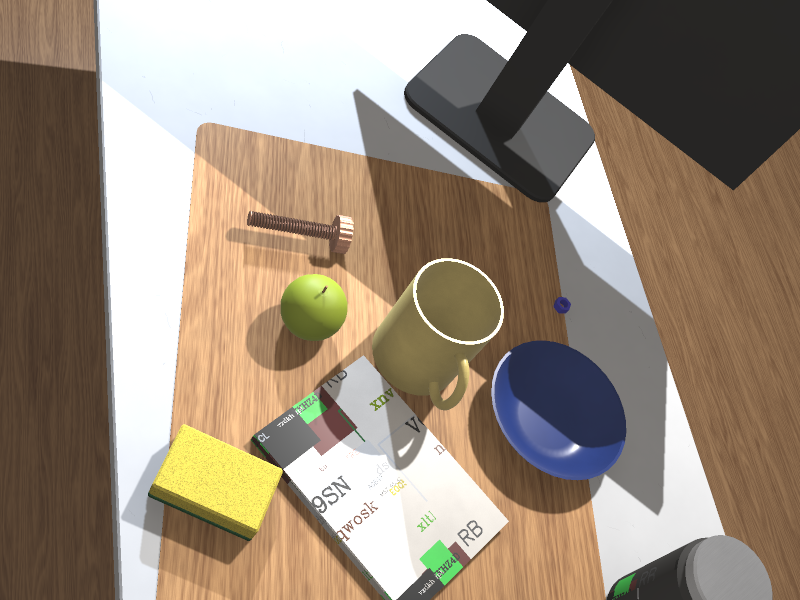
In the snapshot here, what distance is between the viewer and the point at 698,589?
807 millimetres

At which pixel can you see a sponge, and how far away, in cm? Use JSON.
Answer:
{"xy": [216, 483], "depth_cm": 82.0}

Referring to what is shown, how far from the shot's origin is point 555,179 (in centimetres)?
118.0

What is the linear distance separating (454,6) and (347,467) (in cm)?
67.9

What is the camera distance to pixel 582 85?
7.835 feet

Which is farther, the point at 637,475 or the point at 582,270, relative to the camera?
the point at 582,270

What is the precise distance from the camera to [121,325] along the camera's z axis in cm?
89.0

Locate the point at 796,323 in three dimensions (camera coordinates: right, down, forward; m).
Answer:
(0.897, 0.053, 2.239)

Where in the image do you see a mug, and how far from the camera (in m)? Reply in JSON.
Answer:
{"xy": [454, 314], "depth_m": 0.987}

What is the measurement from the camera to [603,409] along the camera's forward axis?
1021mm

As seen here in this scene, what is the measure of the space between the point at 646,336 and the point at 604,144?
1269mm

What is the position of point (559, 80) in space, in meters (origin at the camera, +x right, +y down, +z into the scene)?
(0.209, -0.287, 1.295)

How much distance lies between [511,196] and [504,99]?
4.49 inches

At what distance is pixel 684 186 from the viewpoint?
2.337 metres

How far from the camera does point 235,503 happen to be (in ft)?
2.680

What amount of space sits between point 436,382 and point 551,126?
0.435m

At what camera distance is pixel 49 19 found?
6.207 feet

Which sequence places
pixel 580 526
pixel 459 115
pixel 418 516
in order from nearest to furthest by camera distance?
pixel 418 516 → pixel 580 526 → pixel 459 115

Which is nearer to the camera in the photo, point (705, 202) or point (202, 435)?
point (202, 435)
